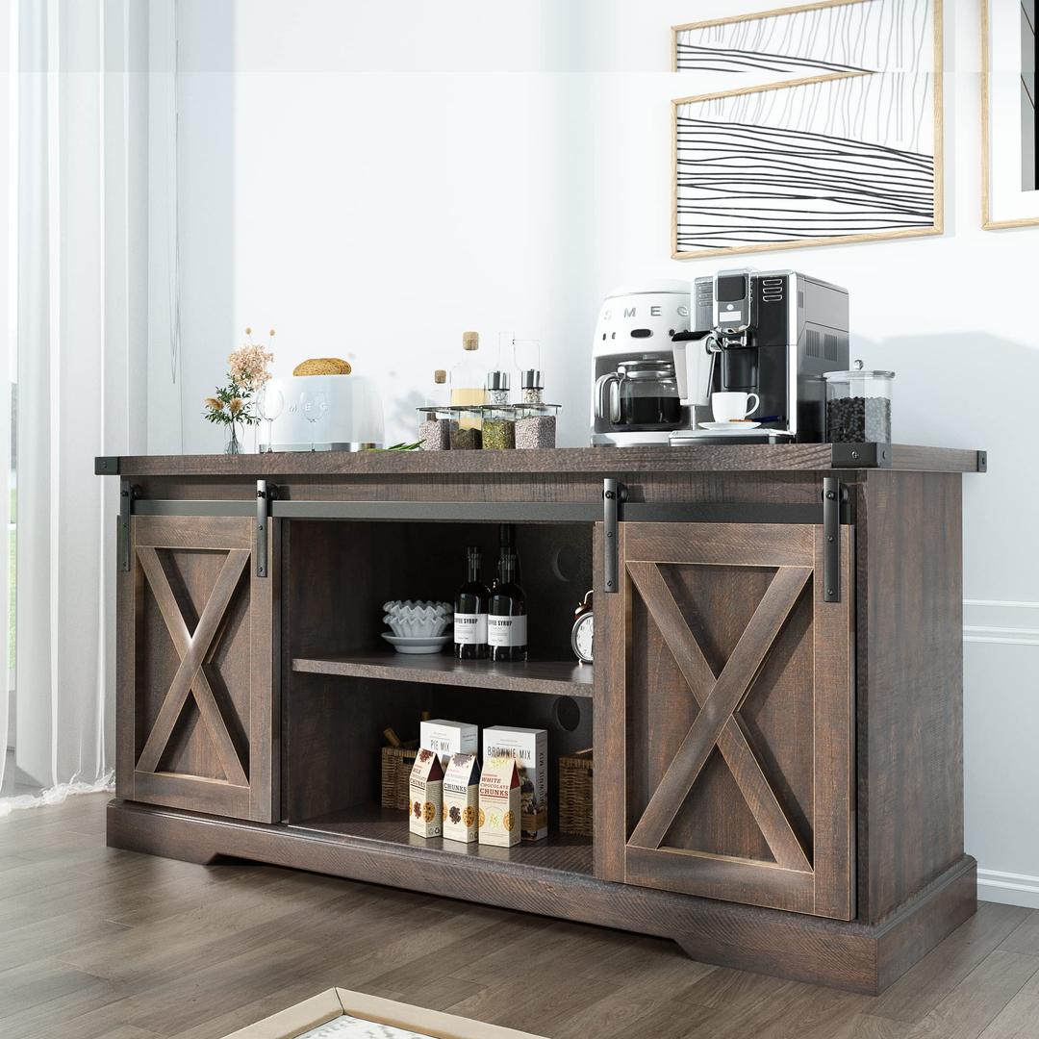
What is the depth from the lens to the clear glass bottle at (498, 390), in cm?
281.4
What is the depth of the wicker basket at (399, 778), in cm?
299.2
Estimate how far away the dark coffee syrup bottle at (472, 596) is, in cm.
284.2
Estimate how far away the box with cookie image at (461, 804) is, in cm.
270.3
